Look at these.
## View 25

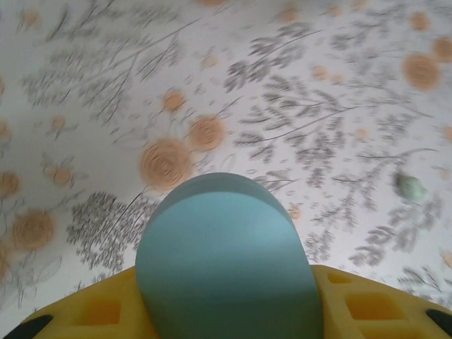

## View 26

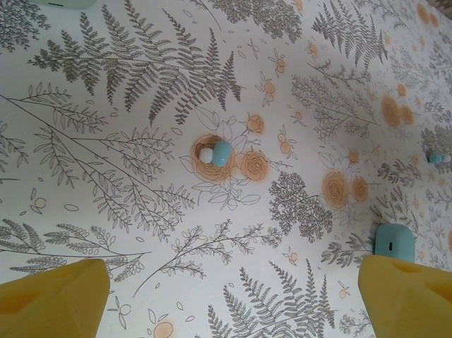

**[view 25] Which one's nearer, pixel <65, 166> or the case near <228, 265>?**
The case near <228, 265>

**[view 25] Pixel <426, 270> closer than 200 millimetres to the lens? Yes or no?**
No

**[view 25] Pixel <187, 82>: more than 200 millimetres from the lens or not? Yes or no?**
Yes

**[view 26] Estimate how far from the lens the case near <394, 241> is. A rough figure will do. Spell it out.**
Two hundred ninety-one millimetres

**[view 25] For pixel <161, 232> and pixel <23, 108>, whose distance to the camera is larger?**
Pixel <23, 108>

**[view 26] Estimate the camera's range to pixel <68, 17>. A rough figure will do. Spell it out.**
One hundred eighty-nine millimetres

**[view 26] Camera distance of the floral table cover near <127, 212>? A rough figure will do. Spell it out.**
One hundred eighty-six millimetres

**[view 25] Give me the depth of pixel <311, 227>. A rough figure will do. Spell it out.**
Two hundred forty-nine millimetres

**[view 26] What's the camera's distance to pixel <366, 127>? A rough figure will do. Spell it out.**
Three hundred forty-three millimetres

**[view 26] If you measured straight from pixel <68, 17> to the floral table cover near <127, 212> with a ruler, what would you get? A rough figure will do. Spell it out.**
One hundred forty-two millimetres

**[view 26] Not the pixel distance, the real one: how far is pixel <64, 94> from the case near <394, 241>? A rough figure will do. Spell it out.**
Three hundred thirty-one millimetres

